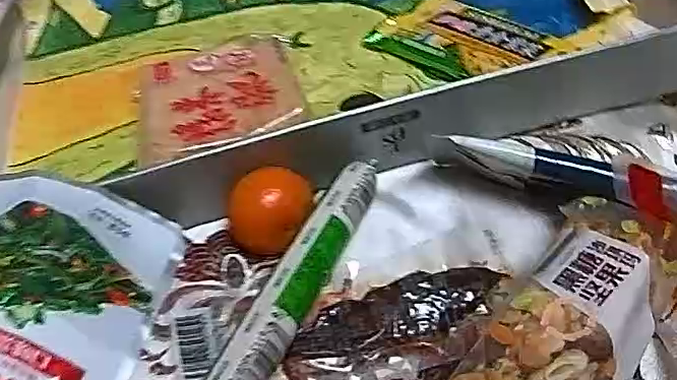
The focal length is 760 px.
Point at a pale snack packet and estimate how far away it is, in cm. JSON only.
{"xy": [219, 99], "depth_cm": 33.5}
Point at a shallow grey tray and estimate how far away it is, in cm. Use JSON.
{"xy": [562, 97], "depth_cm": 30.3}
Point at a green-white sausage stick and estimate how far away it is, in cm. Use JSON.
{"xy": [283, 315], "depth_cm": 24.4}
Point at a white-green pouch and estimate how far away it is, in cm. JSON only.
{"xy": [23, 335], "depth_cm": 23.4}
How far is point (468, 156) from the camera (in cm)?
28.8
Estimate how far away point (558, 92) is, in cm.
30.2
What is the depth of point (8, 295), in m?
0.241
